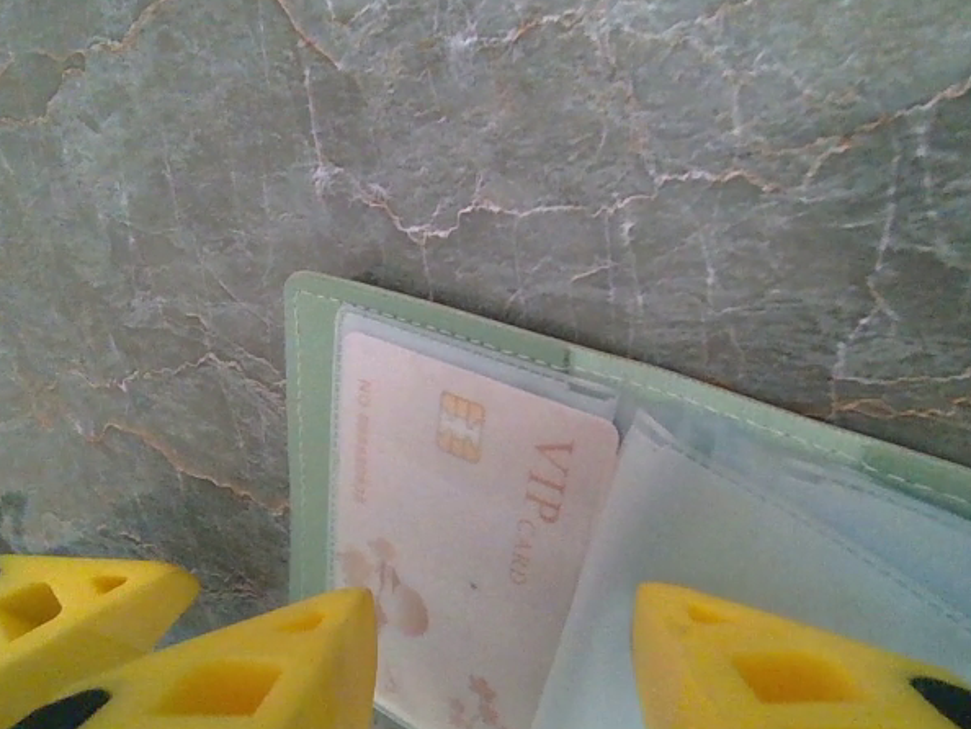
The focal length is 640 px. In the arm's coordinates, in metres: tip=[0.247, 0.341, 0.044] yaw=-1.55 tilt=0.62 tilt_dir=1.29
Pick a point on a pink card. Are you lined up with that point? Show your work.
Pink card: pixel (471, 479)
Going straight down, the gripper lands at: (562, 555)
Offset right in the image ≈ -0.017 m
Offset up in the image ≈ 0.010 m
Image right, in the arm's axes = (cos(yaw), sin(yaw)) = (cos(-1.55), sin(-1.55)) = (0.021, -1.000)
Image up, in the arm's axes = (-sin(yaw), cos(yaw)) = (1.000, 0.021)
Move = offset right × image right + offset up × image up = -0.017 × (0.021, -1.000) + 0.010 × (1.000, 0.021) = (0.010, 0.017) m
Goal = tip + move = (0.247, 0.341) + (0.010, 0.017) = (0.257, 0.358) m
Length of the move = √(0.010² + 0.017²) = 0.01972 m
Lined up (within 0.02 m)? 0.01972 < 0.02, so yes
